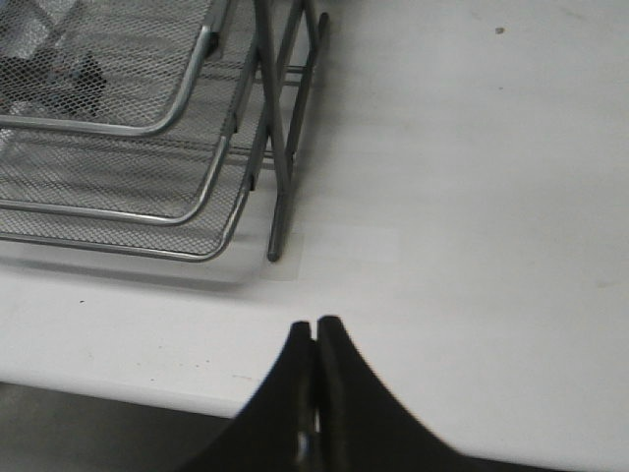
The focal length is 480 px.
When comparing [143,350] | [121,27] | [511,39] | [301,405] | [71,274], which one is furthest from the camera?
[511,39]

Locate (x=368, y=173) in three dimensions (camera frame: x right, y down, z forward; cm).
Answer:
(4.8, -4.4, 41.4)

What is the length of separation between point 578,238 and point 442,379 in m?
0.153

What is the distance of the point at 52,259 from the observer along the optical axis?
1.309ft

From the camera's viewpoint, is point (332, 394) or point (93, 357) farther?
point (93, 357)

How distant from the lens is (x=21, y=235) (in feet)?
1.165

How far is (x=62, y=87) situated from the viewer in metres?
0.296

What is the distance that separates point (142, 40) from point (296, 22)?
0.169 meters

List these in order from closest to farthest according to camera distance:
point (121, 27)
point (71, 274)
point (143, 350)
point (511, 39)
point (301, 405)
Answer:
point (301, 405) < point (121, 27) < point (143, 350) < point (71, 274) < point (511, 39)

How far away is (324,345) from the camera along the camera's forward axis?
0.097 metres

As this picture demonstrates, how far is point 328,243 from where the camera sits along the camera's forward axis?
1.259ft

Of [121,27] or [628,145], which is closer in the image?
[121,27]

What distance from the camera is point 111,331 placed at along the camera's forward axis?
36.2 cm

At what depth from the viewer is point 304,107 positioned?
43.1 cm

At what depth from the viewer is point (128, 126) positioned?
0.799 feet

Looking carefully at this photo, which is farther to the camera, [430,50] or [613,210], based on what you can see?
[430,50]

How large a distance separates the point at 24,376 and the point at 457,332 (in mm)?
313

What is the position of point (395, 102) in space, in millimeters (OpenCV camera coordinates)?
(78, -113, 451)

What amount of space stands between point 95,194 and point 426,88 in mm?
312

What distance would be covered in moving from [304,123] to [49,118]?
237 millimetres

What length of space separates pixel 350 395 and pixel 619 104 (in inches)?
18.03

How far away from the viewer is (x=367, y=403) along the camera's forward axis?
76 millimetres

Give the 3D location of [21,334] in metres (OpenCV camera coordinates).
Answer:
(-0.218, 0.083, 0.367)
